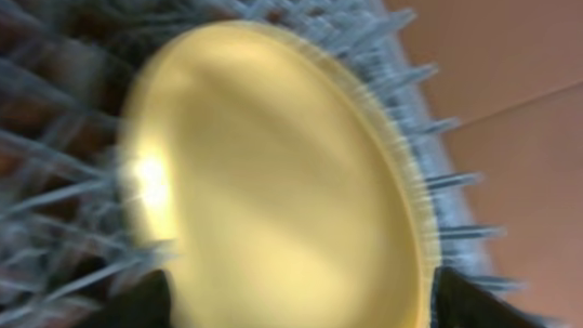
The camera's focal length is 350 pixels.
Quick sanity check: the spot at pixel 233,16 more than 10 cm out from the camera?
Yes

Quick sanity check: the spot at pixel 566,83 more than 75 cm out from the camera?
No

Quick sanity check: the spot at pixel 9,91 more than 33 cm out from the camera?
No

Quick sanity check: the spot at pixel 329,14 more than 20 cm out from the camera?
Yes

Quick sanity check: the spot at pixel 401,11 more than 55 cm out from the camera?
No

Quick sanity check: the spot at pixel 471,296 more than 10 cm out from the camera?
No

